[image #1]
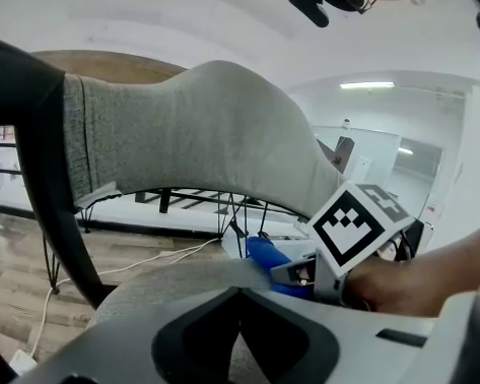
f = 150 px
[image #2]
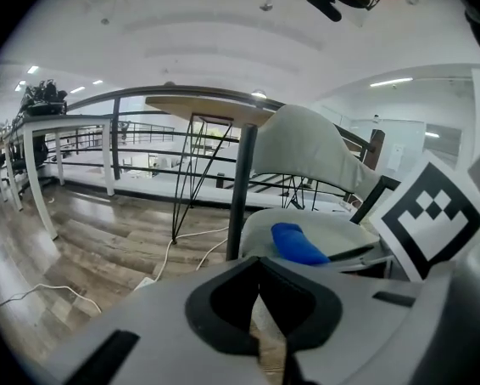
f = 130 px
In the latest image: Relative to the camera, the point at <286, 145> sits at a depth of 40.3 cm.
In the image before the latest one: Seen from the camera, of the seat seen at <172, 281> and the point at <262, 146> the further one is the point at <262, 146>.
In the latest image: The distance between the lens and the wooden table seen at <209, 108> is 45.3 cm.
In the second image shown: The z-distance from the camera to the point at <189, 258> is 63.5 cm.
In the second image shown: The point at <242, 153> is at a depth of 15.6 cm.
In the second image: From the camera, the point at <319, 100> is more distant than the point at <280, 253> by 230.5 cm.
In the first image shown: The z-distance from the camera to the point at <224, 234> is 103.3 cm.
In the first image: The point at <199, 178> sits 26.5 cm from the camera.
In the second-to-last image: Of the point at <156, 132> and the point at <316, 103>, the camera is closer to the point at <156, 132>.
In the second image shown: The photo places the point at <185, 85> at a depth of 85.7 cm.
